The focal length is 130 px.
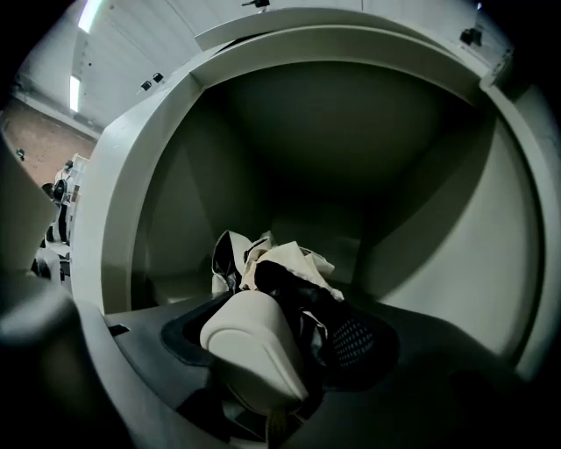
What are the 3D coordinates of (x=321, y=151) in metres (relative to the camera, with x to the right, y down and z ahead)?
(0.066, -0.119, 0.184)

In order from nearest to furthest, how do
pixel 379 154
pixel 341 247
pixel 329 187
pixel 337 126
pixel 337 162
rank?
pixel 337 126
pixel 379 154
pixel 337 162
pixel 329 187
pixel 341 247

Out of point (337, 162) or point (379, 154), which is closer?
point (379, 154)

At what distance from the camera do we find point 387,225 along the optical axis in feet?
0.674

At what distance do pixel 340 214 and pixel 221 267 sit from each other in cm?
35.4

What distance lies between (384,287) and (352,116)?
24.3 centimetres

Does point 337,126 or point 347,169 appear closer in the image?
point 337,126

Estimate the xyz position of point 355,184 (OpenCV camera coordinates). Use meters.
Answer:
(0.165, -0.093, 0.255)

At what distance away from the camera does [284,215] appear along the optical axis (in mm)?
404

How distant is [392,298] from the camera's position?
0.459ft

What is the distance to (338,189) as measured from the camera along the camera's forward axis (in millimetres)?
296

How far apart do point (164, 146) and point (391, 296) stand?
316 mm

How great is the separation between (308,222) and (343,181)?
0.160 metres

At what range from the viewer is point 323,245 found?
0.372 metres

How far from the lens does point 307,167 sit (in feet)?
0.783

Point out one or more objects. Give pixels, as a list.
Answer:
- locker (421, 263)

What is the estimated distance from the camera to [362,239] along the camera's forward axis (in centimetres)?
33.6

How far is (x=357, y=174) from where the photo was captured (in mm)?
217
